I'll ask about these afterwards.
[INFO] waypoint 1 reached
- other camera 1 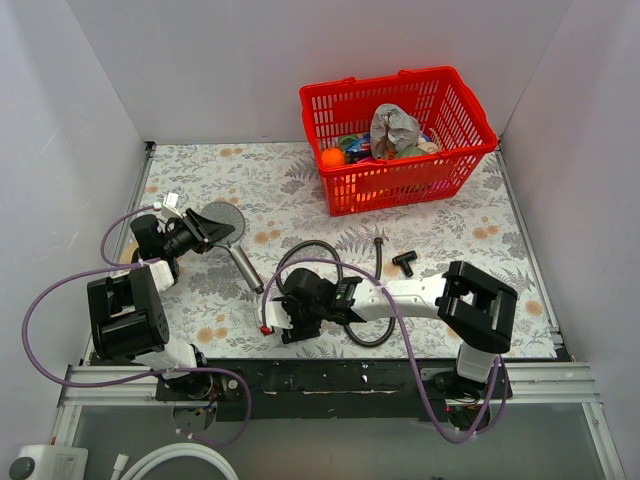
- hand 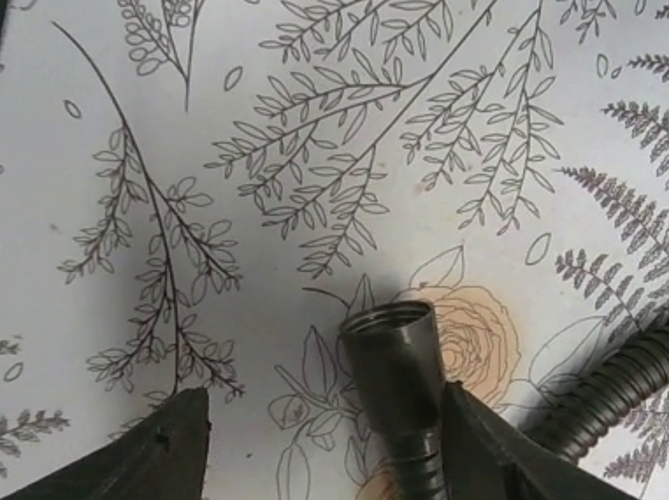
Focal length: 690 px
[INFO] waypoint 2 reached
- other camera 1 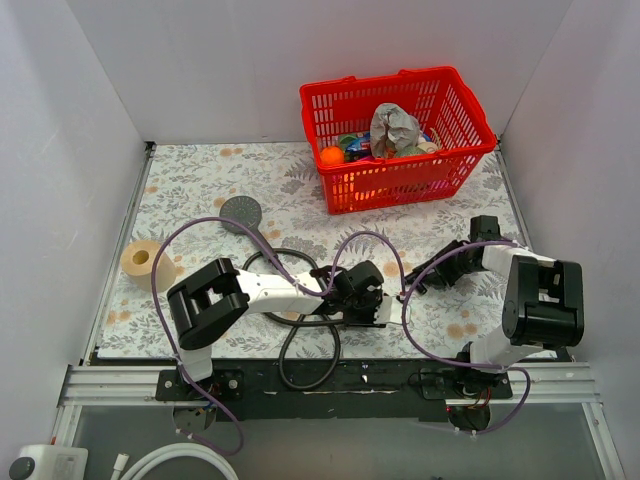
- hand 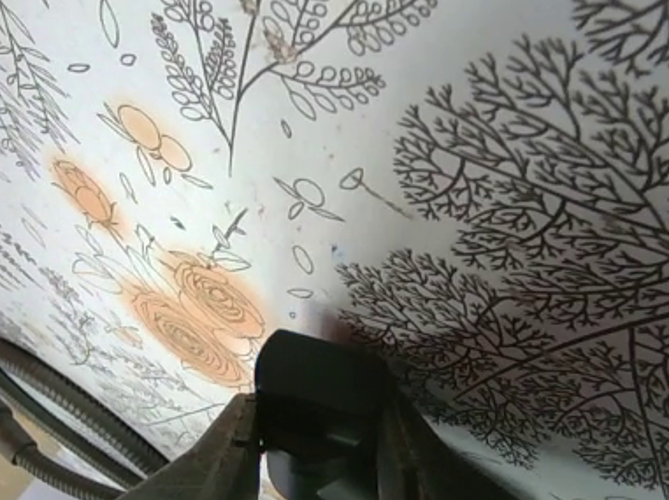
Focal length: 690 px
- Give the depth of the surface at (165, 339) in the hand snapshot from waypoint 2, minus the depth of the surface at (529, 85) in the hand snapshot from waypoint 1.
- 0.05 m
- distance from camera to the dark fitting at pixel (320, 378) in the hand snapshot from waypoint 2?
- ~0.13 m
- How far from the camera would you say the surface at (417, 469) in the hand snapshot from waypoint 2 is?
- ~0.09 m
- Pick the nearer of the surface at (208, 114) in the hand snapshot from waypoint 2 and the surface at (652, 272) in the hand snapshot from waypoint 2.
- the surface at (652, 272) in the hand snapshot from waypoint 2
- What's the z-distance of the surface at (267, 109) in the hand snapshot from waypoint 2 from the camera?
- ~0.10 m
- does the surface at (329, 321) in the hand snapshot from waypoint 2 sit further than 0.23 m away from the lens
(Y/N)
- N
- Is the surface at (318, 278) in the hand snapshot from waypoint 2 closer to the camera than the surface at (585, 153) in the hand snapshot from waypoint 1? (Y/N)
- Y
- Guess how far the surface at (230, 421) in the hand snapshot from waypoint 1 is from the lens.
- ~0.16 m
